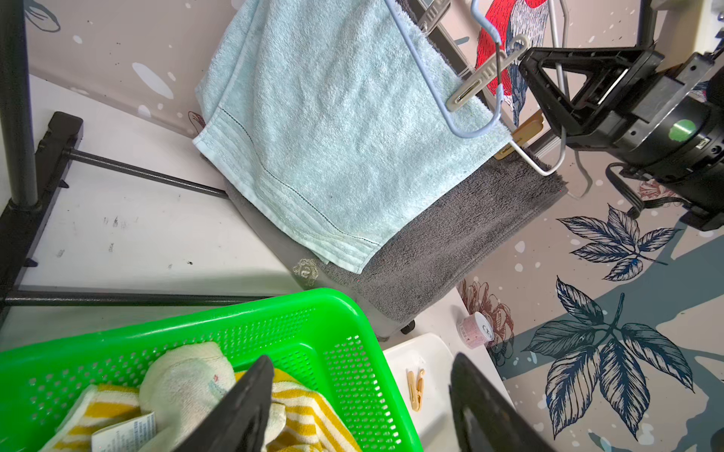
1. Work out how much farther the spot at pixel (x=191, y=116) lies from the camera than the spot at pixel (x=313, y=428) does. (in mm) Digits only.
213
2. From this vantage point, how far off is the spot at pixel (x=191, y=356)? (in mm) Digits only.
232
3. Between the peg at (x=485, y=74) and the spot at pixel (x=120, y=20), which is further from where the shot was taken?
spot at pixel (x=120, y=20)
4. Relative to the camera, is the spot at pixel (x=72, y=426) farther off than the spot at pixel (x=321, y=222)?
no
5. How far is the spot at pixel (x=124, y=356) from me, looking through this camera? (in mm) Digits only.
206
